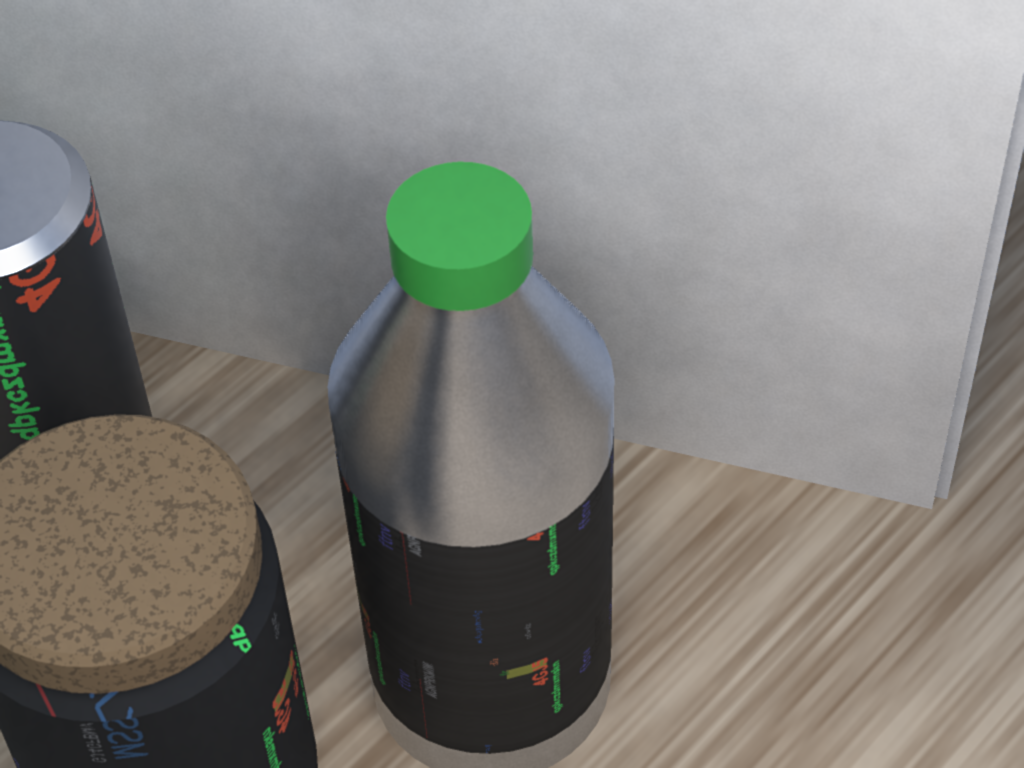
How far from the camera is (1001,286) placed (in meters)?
0.676

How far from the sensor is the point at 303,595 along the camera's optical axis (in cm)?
61.4

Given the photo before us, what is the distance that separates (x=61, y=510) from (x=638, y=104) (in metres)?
0.169

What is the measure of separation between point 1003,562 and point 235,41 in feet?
0.833

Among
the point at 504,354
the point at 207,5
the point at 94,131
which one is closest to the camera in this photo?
the point at 504,354

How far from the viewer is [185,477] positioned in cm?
49.5

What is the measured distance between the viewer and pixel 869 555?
0.617 m

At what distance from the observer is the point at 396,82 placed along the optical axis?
0.555 m

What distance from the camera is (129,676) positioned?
1.550ft

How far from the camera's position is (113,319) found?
56.0cm

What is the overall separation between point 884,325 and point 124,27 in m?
0.211

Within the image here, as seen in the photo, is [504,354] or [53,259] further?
[53,259]

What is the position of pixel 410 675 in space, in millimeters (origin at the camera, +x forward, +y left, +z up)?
(545, 25, -72)

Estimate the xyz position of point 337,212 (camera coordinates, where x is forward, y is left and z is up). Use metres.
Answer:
(0.602, 0.048, 0.047)

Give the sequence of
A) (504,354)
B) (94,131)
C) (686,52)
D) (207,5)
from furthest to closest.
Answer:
1. (94,131)
2. (207,5)
3. (686,52)
4. (504,354)

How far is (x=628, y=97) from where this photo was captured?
0.535 meters

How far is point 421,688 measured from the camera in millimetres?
547

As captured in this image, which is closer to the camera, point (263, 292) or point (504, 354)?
point (504, 354)

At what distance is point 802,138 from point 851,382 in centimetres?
9.0

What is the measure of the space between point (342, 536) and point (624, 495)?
0.267 ft

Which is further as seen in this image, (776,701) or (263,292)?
(263,292)

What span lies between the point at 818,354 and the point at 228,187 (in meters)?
0.168

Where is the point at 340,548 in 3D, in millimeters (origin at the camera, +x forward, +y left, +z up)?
(623, 49, -47)
